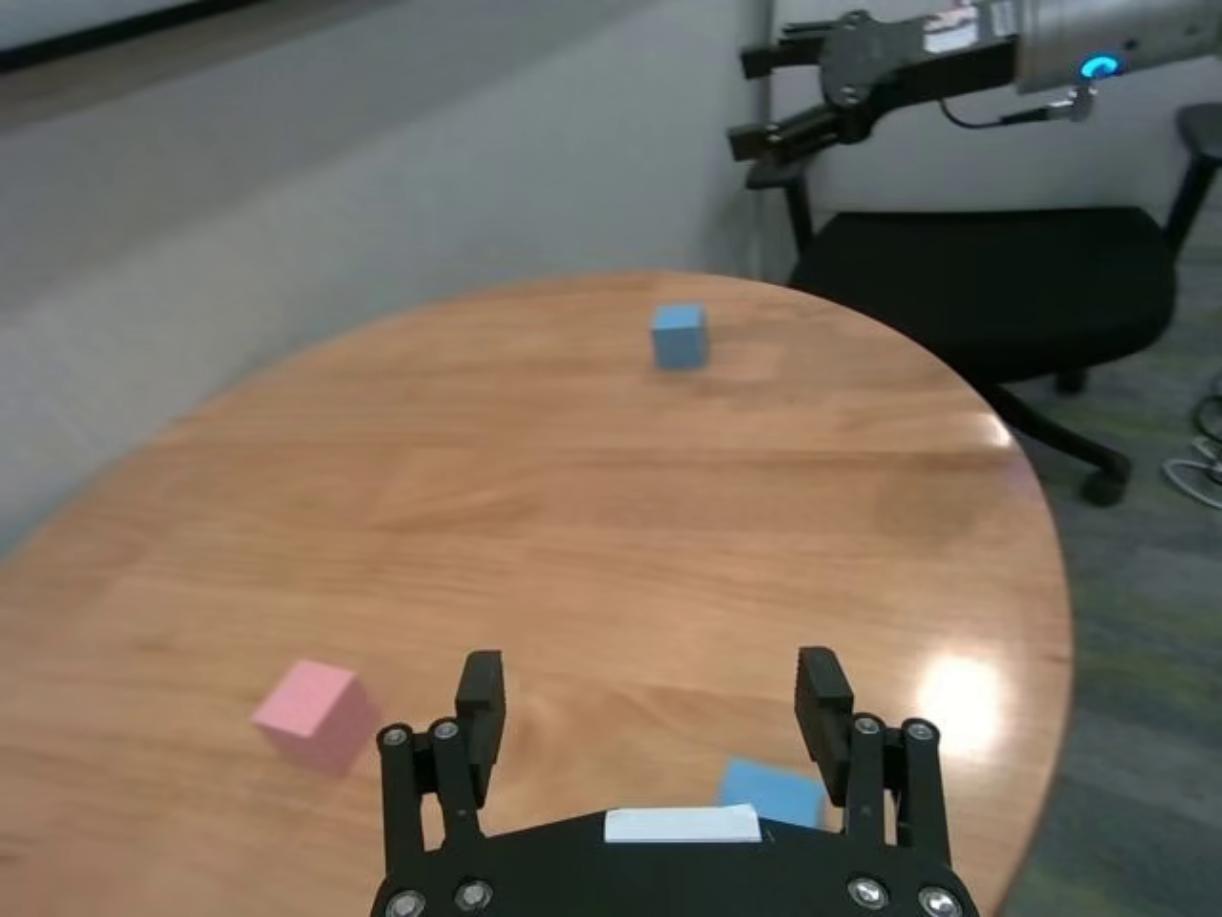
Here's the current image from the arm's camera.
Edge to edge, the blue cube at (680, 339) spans 0.032 metres.
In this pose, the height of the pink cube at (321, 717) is 0.031 metres.
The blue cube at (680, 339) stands 0.031 metres high.
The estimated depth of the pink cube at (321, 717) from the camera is 0.281 metres.
